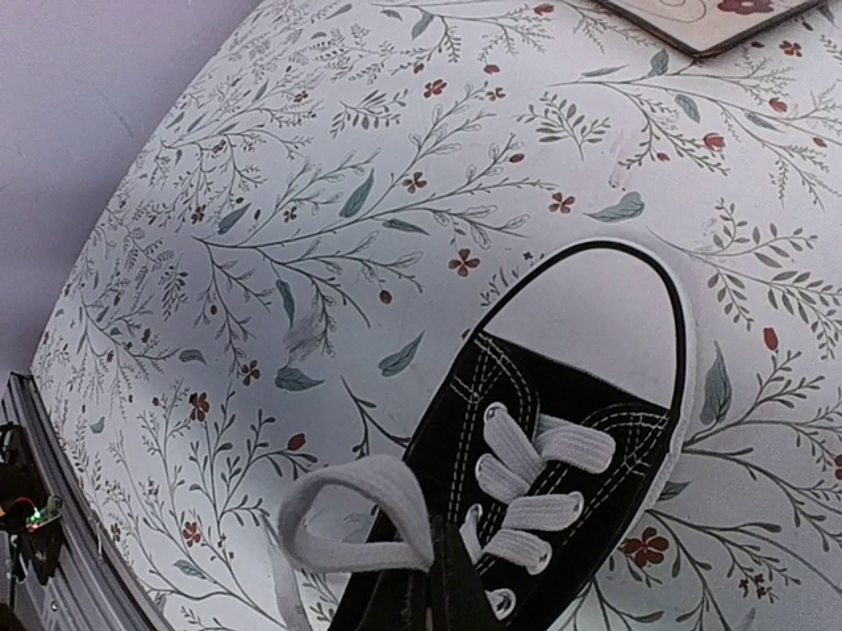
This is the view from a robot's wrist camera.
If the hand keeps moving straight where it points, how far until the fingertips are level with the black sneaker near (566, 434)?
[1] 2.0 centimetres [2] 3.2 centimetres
2
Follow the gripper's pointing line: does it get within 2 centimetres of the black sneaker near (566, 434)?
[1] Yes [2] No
2
